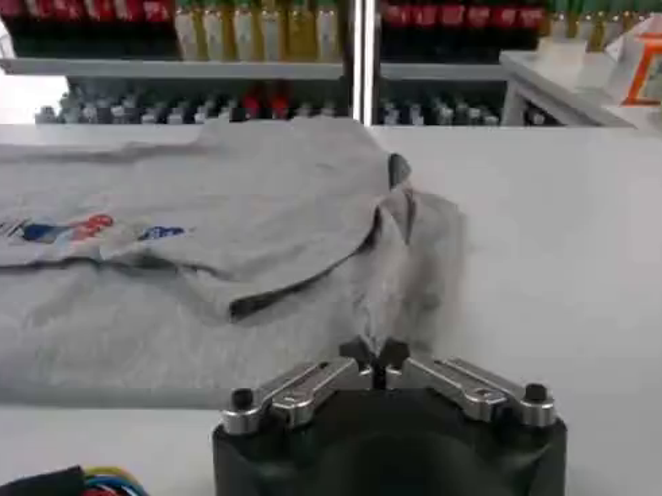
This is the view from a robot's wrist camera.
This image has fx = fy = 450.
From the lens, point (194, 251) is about 11.5 inches away.
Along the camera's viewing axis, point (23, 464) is 7.3 inches out.
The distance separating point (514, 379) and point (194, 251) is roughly 8.0 inches.
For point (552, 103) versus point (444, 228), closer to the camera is point (444, 228).
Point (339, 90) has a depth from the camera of 55.3 inches.
